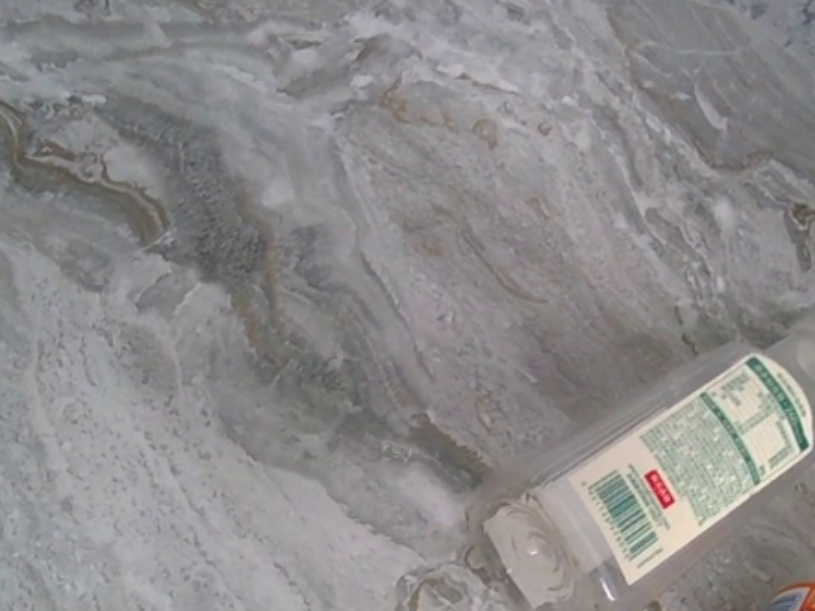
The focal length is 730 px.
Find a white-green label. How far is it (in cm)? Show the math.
Position in the image: (658, 487)
Edges: (663, 413), (731, 510)
Apparent span = √((731 − 663)² + (510 − 413)²) = 118 px
Real span ≈ 4.0 cm
Depth = focal length × real span / apparent span = 730 × 4.0 / 118 = 24.7 cm
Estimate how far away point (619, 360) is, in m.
0.329
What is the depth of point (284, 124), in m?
0.298
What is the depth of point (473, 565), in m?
0.269
